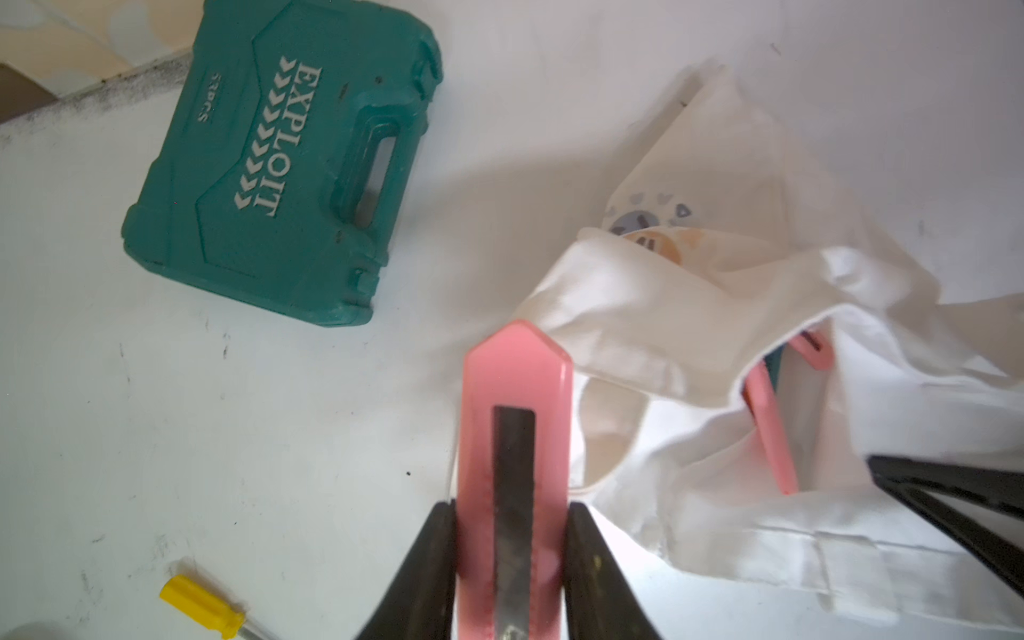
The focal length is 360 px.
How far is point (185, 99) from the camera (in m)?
0.28
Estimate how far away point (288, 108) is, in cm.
27.7
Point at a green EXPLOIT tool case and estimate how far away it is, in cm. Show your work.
Position in the image: (314, 78)
Edges: (174, 113), (406, 181)
Span in the image = √((406 − 174)² + (181 − 113)²) = 242 px
Real span ≈ 18.5 cm
Distance = focal length × real span ÷ span in the image = 360 × 18.5 ÷ 242 = 27.5 cm
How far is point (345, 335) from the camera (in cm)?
31.5
